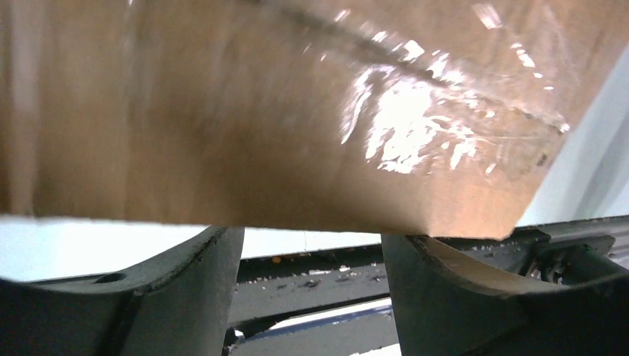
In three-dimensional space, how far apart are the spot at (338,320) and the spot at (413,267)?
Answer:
22.2 cm
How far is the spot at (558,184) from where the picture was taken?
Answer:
36.2 cm
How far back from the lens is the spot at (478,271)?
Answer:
7.9 cm
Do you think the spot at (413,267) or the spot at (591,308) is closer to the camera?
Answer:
the spot at (591,308)
